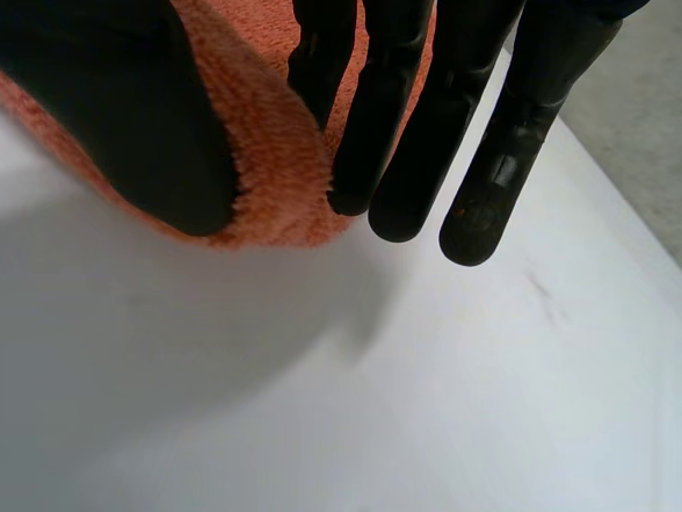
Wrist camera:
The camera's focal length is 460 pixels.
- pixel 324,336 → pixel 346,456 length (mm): 37
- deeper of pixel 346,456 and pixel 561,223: pixel 561,223
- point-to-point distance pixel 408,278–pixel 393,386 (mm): 52
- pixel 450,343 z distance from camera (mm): 191
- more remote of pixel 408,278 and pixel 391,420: pixel 408,278
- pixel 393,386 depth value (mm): 158
